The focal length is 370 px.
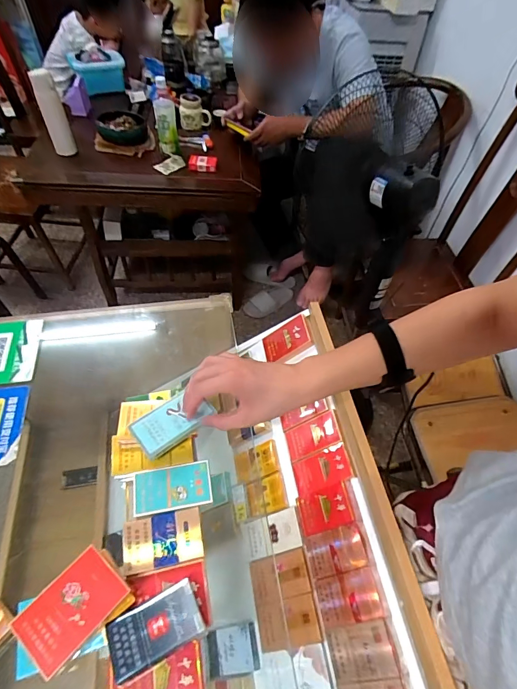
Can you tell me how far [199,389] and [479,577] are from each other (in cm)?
35.0

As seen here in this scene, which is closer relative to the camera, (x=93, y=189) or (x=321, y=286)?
(x=93, y=189)

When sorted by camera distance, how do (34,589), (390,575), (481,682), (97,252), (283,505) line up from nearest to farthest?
(481,682), (390,575), (283,505), (34,589), (97,252)

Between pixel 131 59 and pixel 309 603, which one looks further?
pixel 131 59

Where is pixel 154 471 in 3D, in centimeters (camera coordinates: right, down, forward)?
(-12.8, 15.8, 45.2)

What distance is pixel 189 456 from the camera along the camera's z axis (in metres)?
0.473

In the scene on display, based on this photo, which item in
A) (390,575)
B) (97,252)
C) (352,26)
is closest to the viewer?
(390,575)

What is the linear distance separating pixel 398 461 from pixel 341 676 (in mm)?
1062

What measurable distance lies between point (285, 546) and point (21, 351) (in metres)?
0.498

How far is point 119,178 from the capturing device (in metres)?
1.200

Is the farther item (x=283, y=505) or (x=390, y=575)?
(x=283, y=505)

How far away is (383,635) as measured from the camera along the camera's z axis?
42.0 centimetres

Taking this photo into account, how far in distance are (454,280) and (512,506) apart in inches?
48.16

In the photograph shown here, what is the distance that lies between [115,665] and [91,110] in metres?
1.680

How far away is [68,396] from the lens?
0.918 meters

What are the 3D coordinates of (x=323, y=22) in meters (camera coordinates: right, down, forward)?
(0.215, -1.043, 1.260)

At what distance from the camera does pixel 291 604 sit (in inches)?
19.26

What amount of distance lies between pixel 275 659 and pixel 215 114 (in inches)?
65.67

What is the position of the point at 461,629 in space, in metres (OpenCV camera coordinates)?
(0.215, 0.302, 0.364)

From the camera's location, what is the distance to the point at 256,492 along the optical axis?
590 millimetres

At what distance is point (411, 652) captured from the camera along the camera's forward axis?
16.01 inches

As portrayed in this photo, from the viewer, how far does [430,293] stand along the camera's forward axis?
135.7cm

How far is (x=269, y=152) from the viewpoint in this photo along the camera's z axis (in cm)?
155.7
